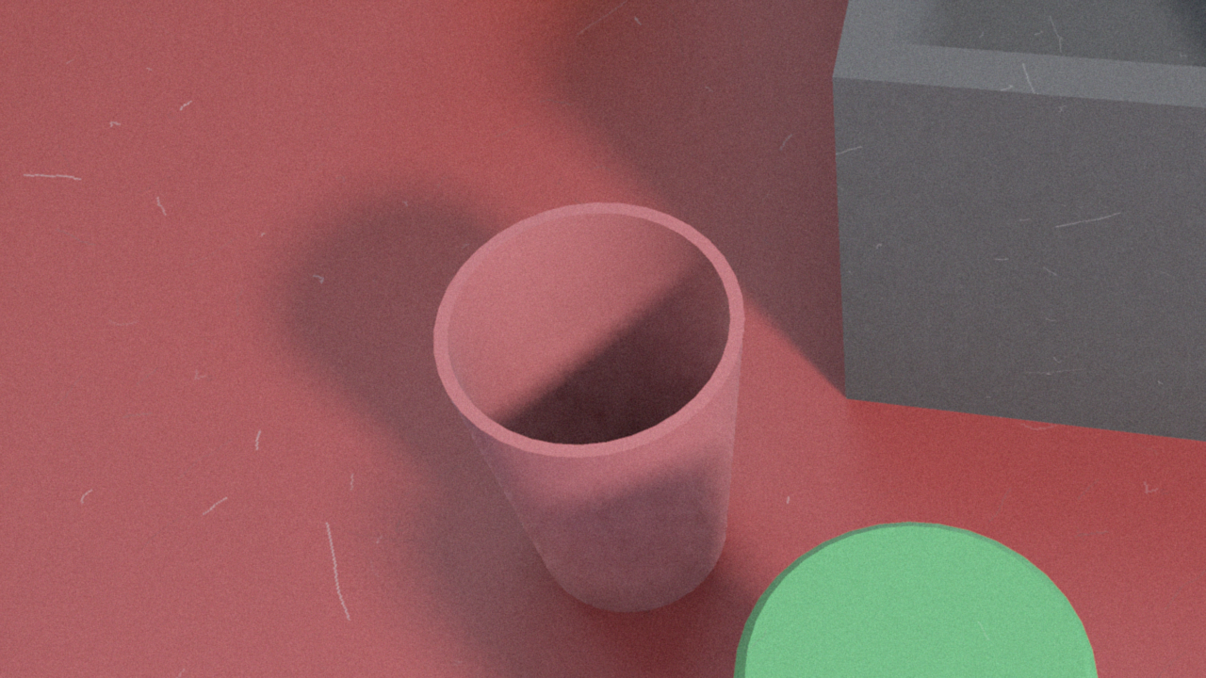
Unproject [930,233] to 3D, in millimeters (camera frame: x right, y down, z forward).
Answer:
(73, -24, 443)

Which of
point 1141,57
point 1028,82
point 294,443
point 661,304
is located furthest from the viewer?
point 1141,57

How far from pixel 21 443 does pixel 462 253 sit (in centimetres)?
12.9

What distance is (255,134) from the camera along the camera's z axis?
0.584m

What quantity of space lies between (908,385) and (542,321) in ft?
0.322

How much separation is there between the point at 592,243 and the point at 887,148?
7.0 cm

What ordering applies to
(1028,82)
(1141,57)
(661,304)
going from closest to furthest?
(1028,82) → (661,304) → (1141,57)

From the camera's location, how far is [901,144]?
1.382 ft

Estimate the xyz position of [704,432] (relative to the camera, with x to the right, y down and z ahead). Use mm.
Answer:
(21, 20, 415)

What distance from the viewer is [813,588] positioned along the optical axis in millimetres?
334

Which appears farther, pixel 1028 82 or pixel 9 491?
pixel 9 491

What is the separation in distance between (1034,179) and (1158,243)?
3.3 centimetres

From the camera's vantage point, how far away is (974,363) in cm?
48.0

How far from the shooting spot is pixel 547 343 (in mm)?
464

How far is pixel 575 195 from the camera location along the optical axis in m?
0.556

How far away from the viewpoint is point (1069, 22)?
0.567 meters

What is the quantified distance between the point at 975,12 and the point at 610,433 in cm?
17.7

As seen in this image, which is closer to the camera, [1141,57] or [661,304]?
[661,304]

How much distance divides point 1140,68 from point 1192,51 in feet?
0.547

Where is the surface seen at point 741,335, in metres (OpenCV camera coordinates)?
(0.029, -0.001, 0.415)

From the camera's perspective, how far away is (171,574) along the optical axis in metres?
0.500

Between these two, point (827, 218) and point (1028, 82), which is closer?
point (1028, 82)

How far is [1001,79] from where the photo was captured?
0.403 m
